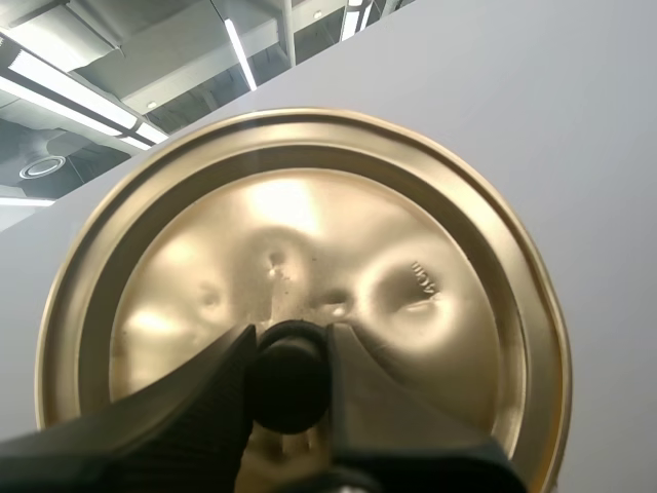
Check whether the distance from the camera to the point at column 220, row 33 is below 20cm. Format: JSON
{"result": false}
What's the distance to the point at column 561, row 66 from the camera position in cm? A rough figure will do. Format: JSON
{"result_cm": 20}
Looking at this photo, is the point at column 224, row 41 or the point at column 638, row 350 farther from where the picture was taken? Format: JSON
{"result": "point at column 224, row 41"}
